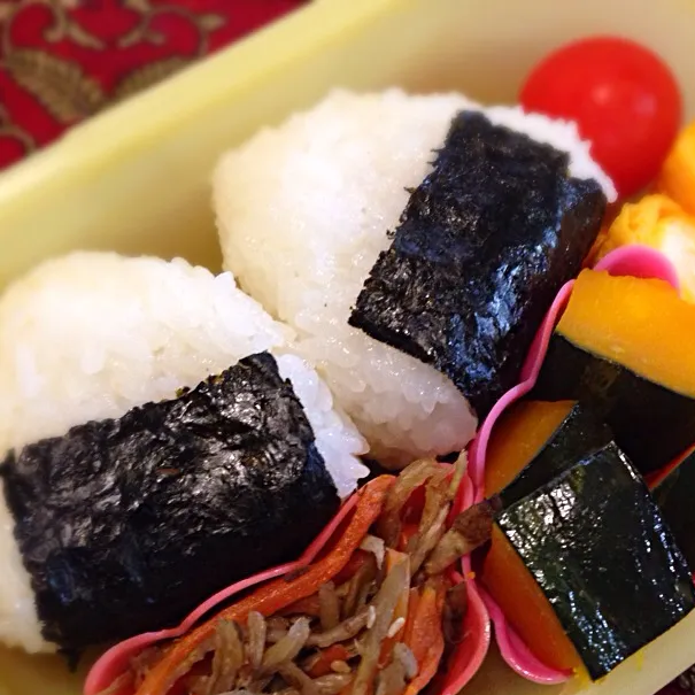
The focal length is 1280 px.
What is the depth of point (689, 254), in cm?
22.2
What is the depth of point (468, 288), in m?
0.20
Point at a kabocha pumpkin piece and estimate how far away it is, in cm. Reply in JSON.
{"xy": [584, 561], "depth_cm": 18.6}
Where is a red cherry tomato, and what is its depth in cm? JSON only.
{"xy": [611, 105], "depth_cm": 23.8}
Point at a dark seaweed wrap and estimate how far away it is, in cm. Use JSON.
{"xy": [481, 256], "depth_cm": 20.2}
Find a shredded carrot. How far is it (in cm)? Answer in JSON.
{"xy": [267, 597], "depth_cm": 19.2}
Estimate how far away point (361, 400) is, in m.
0.21
